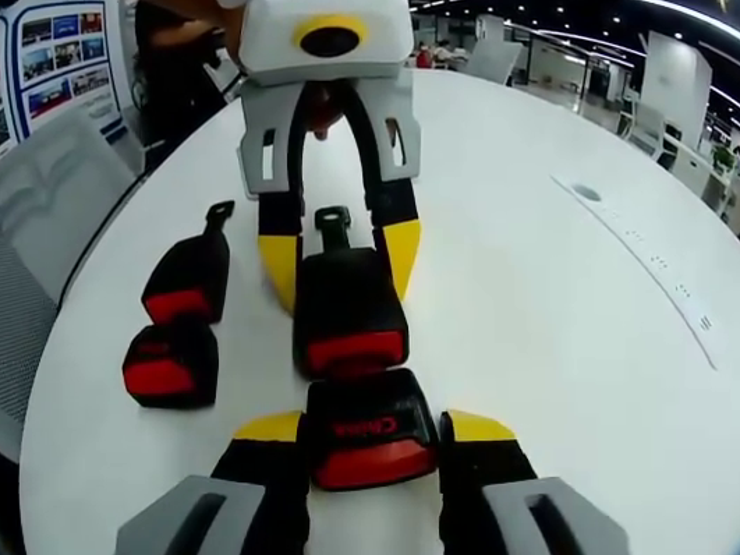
Input: Pixel (392, 108) and pixel (445, 190): how much farther off is the second one in inches?
Output: Pixel (445, 190) sits 5.1 in further back.
Input: Which one is closer to the lens, pixel (438, 38) or pixel (535, 194), in this image?
Output: That's pixel (535, 194).
Input: Now find how far pixel (445, 190) is from pixel (535, 194). Give it in inches.
Output: That's roughly 4.1 in.
Input: Report the depth difference of pixel (572, 96) with respect to pixel (482, 453). Give it in inches.
Output: 148.0 in.
Input: In three-dimensional space, how far apart are pixel (482, 453) and pixel (572, 96) in inches?
Output: Around 253.1 in.
Input: How far is pixel (194, 389) from me, looking through this camera in inches?
Output: The camera is 4.5 in from pixel (194, 389).
